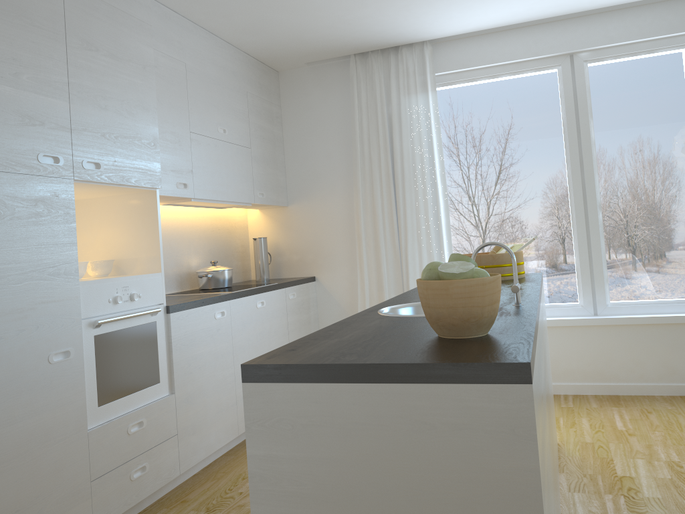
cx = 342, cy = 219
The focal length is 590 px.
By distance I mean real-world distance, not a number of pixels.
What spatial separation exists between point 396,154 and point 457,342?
3349 millimetres

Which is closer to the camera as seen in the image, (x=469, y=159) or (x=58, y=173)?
(x=58, y=173)

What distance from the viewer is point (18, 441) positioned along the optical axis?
6.96 ft

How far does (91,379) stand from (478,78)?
3.44 meters

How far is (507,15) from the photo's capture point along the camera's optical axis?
13.6 ft

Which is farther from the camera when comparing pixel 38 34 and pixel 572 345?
pixel 572 345

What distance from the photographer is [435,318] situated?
140 cm

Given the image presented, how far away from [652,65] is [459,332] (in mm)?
3662

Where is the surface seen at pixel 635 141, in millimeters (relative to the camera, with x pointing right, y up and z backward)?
(2091, 556, -4220)

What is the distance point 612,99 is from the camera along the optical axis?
4.27 metres

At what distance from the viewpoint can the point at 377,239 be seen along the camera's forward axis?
15.2 feet

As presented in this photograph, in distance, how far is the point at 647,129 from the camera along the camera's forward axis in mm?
4198

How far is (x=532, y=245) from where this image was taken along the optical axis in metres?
4.44

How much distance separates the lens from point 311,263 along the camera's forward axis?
4921 mm

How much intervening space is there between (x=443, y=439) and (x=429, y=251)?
340cm

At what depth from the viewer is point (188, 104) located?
3.70 m

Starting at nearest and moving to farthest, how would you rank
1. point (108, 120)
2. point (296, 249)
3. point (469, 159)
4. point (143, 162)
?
point (108, 120) < point (143, 162) < point (469, 159) < point (296, 249)

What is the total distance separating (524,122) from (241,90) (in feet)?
7.01

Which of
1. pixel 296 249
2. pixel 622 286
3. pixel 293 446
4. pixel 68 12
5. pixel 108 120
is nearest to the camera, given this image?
pixel 293 446

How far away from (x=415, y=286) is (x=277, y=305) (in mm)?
1064

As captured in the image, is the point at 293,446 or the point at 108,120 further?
the point at 108,120

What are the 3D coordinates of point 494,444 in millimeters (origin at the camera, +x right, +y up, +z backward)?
(284, -420, -1104)

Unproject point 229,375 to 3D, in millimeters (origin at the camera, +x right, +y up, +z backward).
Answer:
(-668, -925, -3510)
